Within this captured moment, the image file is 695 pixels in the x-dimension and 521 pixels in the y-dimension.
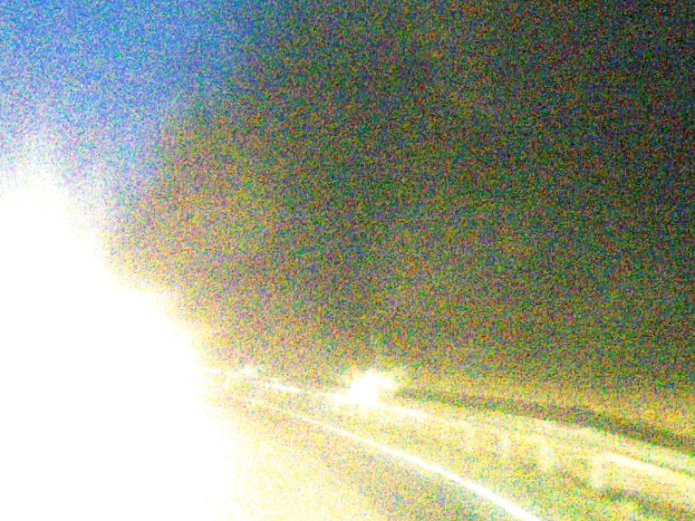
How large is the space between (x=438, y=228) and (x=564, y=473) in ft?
69.7

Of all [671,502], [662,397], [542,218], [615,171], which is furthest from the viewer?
[542,218]

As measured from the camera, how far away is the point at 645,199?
89.1ft

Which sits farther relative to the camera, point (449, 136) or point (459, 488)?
point (449, 136)

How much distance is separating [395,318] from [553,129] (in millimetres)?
17045

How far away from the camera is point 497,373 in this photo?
2974 cm

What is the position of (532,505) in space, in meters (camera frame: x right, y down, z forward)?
(2.00, 2.50, 15.64)

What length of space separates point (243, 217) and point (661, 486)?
153 feet

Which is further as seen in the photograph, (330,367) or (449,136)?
(330,367)

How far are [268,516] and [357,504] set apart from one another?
163 cm

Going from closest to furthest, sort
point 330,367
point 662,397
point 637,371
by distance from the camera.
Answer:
point 662,397 < point 637,371 < point 330,367

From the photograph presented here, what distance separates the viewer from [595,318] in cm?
2819

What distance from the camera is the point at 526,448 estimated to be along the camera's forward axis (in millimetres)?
23117

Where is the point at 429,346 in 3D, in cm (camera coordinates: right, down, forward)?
(218, 216, 3858)

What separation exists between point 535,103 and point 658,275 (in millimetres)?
7603

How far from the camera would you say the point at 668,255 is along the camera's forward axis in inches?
1001

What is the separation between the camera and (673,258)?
24.4m

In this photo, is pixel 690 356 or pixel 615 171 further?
pixel 615 171

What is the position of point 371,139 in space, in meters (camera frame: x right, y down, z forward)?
(0.67, -3.22, 41.32)

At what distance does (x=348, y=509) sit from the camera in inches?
620

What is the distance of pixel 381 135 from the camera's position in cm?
4131

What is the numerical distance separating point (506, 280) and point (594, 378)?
11.1 meters

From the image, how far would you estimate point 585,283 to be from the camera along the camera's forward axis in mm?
28816
